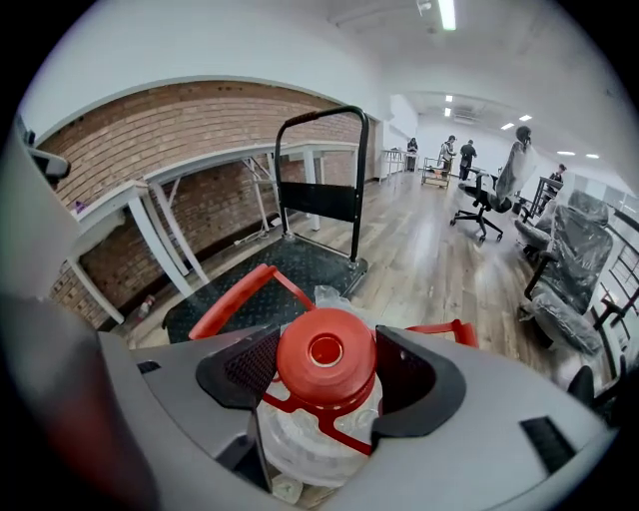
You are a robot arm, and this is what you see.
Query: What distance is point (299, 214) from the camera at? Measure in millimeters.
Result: 1800 mm.
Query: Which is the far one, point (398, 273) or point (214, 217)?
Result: Point (214, 217) sits farther back.
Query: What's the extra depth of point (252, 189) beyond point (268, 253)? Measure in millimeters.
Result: Depth difference is 448 mm.
